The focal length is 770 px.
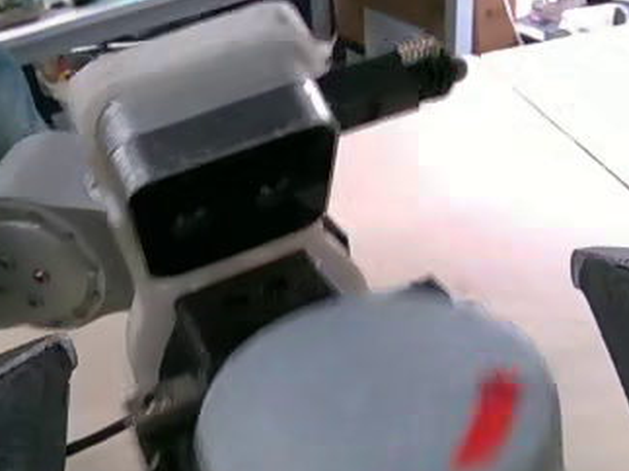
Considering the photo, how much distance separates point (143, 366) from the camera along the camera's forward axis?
162 mm

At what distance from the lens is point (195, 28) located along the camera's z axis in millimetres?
141

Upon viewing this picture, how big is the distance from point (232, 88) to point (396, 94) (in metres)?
0.048

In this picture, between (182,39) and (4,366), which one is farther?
(182,39)

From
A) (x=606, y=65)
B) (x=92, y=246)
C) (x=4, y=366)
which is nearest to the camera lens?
(x=4, y=366)

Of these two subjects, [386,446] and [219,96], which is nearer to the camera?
[386,446]

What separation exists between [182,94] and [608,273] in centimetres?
7.2

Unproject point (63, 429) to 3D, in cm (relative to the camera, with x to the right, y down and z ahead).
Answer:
(-3.2, 2.4, 9.2)

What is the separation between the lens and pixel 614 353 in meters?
0.094

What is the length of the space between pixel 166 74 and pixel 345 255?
0.056 meters

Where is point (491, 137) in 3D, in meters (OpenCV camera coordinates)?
(0.119, -0.065, 0.531)

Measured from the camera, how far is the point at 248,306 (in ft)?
0.496

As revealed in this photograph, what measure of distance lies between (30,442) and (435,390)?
0.165 ft

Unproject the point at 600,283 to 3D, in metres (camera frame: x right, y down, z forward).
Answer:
(0.036, 0.006, 0.098)

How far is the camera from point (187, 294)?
0.490 feet

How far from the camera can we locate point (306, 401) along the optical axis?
100 mm

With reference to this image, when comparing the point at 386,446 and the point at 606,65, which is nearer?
the point at 386,446

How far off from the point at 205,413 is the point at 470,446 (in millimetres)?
37

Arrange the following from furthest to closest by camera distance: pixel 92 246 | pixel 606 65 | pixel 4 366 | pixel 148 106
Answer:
1. pixel 606 65
2. pixel 92 246
3. pixel 148 106
4. pixel 4 366

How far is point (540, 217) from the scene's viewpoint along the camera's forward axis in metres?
0.437

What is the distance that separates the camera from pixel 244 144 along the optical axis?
0.125 metres

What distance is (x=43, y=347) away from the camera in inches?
3.66

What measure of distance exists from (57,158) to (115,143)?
0.128 m
